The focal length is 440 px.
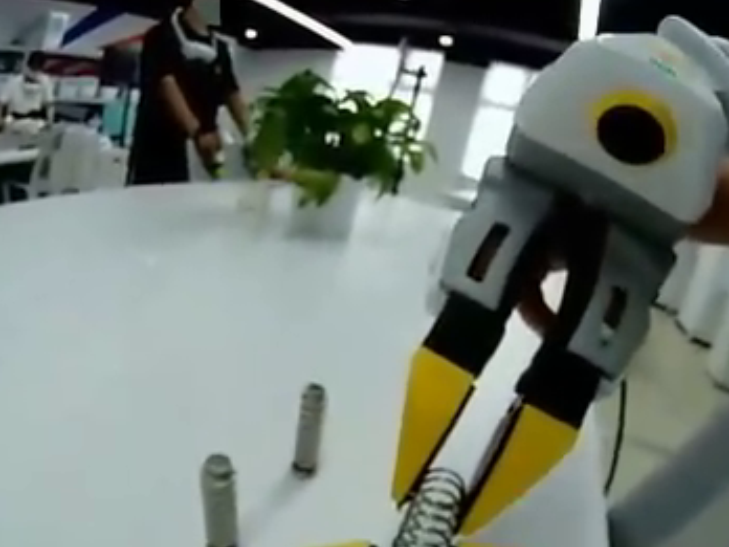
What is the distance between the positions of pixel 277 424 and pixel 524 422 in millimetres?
200

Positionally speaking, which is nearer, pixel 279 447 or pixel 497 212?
pixel 497 212

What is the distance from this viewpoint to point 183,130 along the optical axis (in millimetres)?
1350

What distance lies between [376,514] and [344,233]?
71.6cm

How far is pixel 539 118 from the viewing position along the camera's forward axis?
0.451 ft

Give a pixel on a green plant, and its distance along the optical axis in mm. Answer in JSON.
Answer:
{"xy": [336, 137], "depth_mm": 836}

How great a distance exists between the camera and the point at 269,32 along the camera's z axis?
4.845m

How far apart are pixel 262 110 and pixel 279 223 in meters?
0.245

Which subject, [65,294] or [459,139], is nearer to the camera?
[65,294]

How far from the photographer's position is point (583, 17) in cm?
310.4

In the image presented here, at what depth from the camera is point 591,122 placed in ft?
0.408

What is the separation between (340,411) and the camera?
31.0 cm

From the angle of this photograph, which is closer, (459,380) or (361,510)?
(459,380)

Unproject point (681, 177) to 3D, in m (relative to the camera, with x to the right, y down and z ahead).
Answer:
(0.102, -0.036, 0.117)

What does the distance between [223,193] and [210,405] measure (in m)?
1.004

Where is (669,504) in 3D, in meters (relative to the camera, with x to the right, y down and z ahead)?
(0.191, 0.142, 0.204)

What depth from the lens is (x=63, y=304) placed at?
387mm

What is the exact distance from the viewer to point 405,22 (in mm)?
4335
